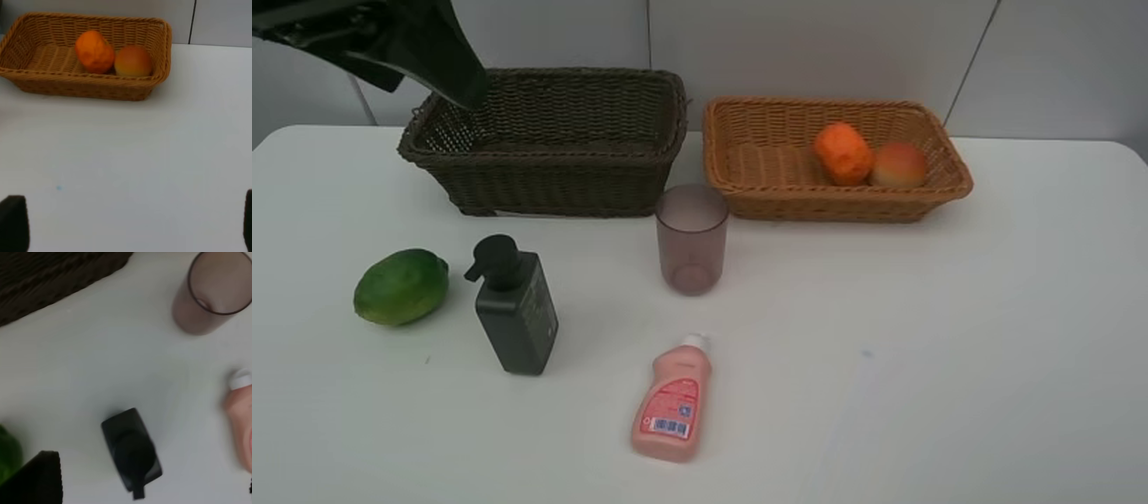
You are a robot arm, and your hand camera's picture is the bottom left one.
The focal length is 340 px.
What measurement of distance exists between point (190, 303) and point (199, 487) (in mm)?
201

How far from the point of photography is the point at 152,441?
37.0 centimetres

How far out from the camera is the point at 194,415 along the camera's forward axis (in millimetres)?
376

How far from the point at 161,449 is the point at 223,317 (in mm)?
158

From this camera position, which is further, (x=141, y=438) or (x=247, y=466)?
(x=247, y=466)

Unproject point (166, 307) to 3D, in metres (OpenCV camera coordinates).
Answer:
(0.046, -0.080, 0.382)

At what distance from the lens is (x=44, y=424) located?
1.188 ft

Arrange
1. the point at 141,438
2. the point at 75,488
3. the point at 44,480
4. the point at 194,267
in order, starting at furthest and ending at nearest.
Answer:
the point at 75,488
the point at 194,267
the point at 141,438
the point at 44,480

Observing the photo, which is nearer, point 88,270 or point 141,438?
point 141,438

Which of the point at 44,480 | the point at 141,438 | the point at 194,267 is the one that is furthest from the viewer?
the point at 194,267

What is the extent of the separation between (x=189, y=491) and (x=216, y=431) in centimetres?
7.2

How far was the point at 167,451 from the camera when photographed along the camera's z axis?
1.214ft

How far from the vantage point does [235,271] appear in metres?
0.31

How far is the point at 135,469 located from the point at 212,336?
0.22 metres

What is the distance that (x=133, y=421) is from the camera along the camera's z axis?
25.1cm

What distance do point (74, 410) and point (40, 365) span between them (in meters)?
0.06

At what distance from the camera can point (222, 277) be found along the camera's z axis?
1.093ft

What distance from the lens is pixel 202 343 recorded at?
15.09 inches

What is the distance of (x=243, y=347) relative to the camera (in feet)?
1.29

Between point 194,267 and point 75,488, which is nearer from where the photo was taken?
point 194,267

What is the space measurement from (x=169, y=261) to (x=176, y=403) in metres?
0.16

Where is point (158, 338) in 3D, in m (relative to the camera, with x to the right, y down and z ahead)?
(0.037, -0.044, 0.379)

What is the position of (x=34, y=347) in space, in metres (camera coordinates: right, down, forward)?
(-0.097, -0.033, 0.368)
